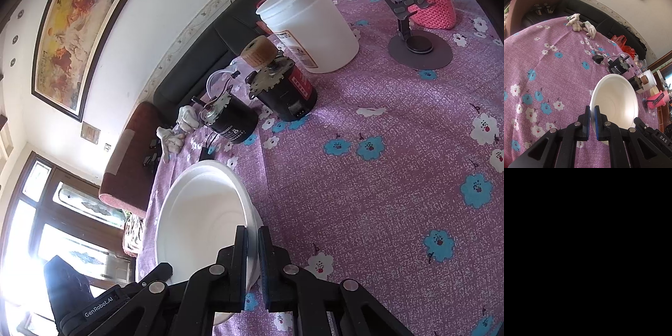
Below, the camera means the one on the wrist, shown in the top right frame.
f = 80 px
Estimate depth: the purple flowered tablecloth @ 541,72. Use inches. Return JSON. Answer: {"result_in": 5.8}
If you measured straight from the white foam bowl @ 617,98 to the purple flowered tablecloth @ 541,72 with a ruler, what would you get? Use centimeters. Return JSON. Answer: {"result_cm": 19.4}
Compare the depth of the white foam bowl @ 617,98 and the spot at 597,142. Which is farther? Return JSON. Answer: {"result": "white foam bowl @ 617,98"}
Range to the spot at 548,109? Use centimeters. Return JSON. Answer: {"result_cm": 12.8}
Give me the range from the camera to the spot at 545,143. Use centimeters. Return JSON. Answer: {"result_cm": 4.9}
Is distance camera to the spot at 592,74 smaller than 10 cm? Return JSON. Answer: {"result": false}
